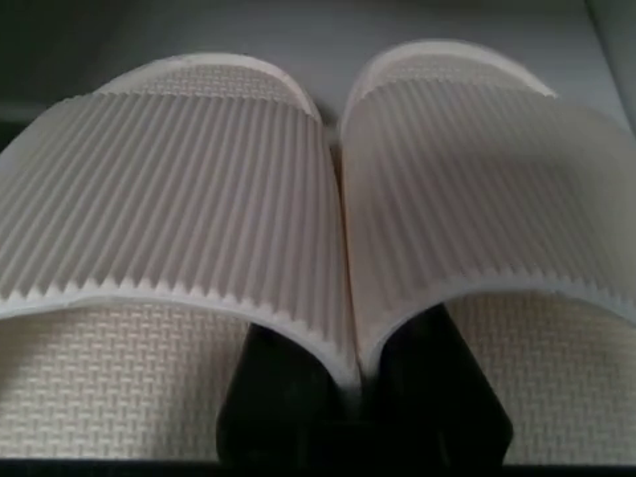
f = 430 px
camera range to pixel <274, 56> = 22.1 centimetres
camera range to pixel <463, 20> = 24.2 centimetres
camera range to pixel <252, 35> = 22.1 centimetres
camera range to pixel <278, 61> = 22.0 centimetres
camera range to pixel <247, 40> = 22.1 centimetres
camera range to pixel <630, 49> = 21.6 centimetres
